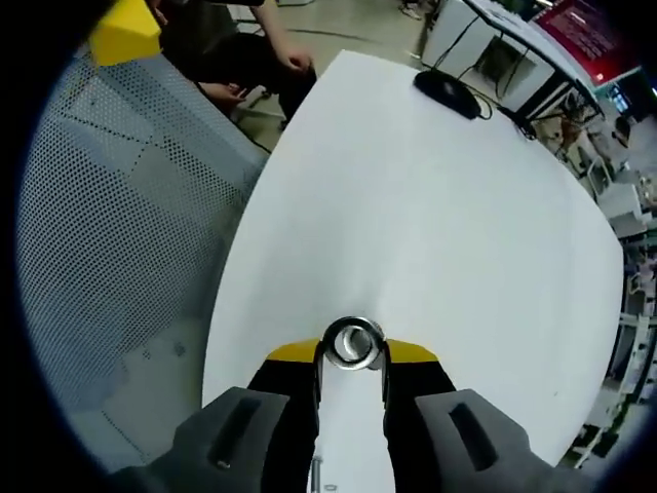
Looking at this photo, what's the depth of point 352,157? Answer: 22.6 centimetres
Estimate depth: the black mouse seen at 443,87. Answer: 23.4 centimetres
Could you estimate how far the white table seen at 431,205 is from the camera? Answer: 22.3 centimetres
Give me the direct distance from the white table seen at 431,205 to point 277,346. Answer: 21.8 centimetres
Which is at a greater distance from the camera, point 170,299 or the shiny metal washer seen at 352,343? Answer: Point 170,299
Next, the distance between the black mouse seen at 443,87 and the shiny metal washer seen at 352,343. Answer: 35.0 centimetres
How distant is point 170,299 from point 352,157? Answer: 24.8 centimetres
